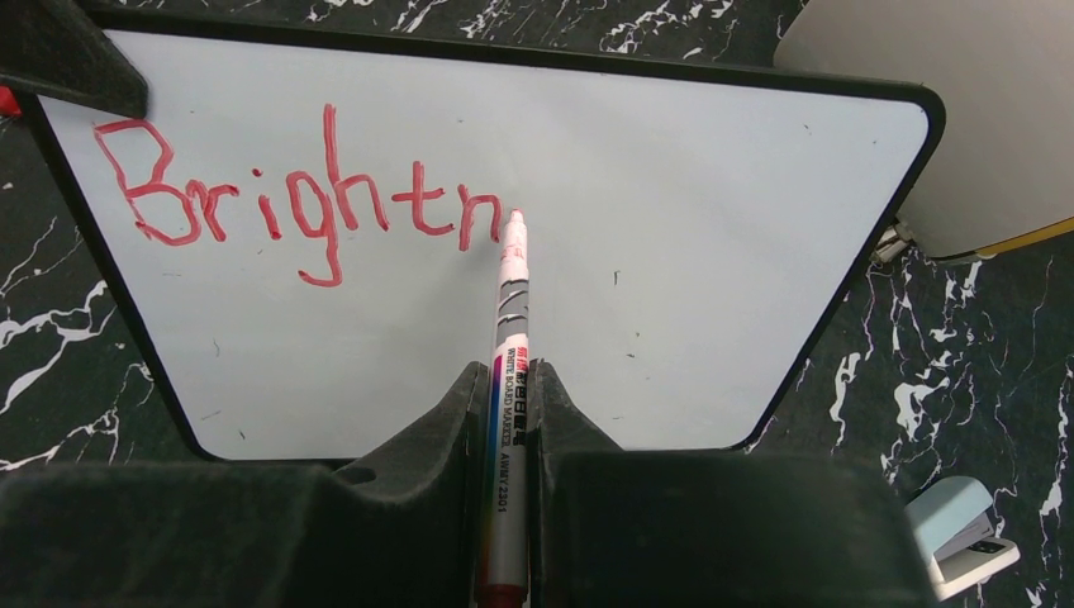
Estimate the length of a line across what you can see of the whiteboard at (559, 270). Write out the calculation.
True size ≈ 29.6 cm
Endpoints: (84, 228), (840, 296)
Size in the image = √((840 - 84)² + (296 - 228)²) = 759 px
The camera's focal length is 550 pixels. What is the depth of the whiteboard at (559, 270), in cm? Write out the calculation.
Distance = focal length × true size / size in the image = 550 × 29.6 / 759 = 21.4 cm
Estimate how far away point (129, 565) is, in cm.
3.0
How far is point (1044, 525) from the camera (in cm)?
38.2
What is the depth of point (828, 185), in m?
0.21
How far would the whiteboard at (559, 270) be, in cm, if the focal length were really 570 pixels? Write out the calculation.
Distance = focal length × true size / size in the image = 570 × 29.6 / 759 = 22.2 cm
